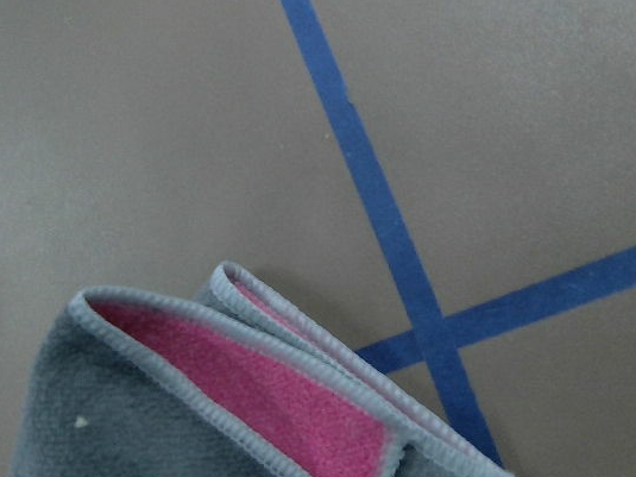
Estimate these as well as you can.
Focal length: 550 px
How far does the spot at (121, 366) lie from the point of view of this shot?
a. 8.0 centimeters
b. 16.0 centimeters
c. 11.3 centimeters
b.

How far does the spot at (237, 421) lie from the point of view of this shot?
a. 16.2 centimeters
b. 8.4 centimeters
a.

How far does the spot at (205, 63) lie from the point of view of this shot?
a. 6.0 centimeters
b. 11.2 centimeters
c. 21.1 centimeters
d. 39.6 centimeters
c.

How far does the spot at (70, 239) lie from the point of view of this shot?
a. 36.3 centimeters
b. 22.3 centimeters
b.

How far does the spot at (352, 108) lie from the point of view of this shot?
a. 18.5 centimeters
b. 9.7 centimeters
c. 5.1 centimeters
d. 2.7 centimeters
a.

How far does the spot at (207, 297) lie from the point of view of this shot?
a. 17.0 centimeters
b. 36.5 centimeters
a.

